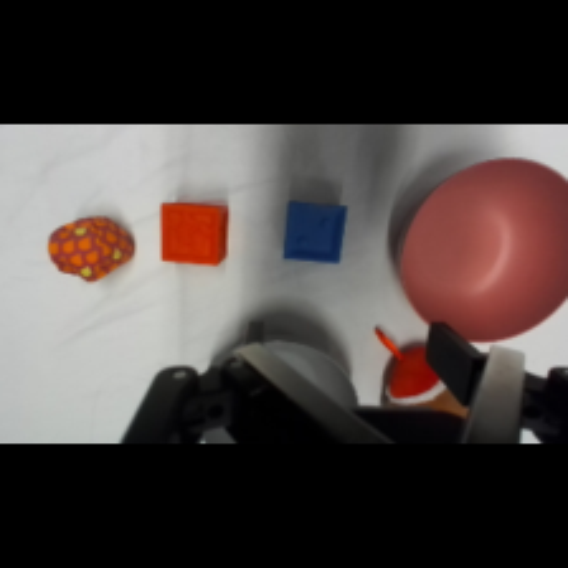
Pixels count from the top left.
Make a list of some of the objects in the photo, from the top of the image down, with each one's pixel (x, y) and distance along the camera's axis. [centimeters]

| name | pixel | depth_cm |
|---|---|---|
| blue cube | [313, 232] | 29.9 |
| red cube | [191, 234] | 29.8 |
| orange patterned beanbag | [90, 249] | 29.7 |
| pink bowl | [485, 257] | 34.9 |

